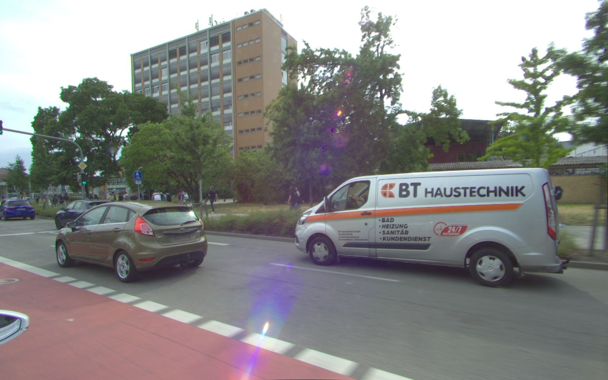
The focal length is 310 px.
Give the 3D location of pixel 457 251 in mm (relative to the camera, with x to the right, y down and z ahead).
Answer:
(2719, 949, 5527)

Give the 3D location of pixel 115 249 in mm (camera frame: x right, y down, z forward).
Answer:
(-3487, 952, 5733)

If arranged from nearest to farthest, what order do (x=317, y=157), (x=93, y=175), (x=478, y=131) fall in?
(x=317, y=157) < (x=478, y=131) < (x=93, y=175)

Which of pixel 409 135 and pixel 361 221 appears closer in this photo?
pixel 361 221

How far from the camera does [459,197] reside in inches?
218

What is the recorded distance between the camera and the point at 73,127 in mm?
48802

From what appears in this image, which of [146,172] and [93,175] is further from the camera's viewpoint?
[93,175]

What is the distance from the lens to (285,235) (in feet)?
36.5

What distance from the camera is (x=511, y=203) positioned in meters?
5.13

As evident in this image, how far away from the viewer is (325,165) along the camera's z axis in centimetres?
1703

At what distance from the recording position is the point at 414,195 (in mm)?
5931

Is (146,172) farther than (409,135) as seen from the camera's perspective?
Yes

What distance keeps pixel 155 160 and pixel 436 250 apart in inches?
912

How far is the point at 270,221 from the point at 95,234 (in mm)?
6286

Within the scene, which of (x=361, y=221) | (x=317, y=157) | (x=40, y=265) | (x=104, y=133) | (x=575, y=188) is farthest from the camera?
(x=104, y=133)

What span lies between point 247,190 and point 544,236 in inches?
1279

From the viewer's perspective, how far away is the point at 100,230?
601 centimetres

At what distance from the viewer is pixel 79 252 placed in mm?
6528

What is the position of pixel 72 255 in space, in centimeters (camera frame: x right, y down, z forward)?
(-493, 122, 662)

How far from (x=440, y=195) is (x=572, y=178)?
2495 centimetres

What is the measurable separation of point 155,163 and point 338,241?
23.9 m

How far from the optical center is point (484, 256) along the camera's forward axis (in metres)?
5.34

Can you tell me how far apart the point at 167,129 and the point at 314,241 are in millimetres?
21391
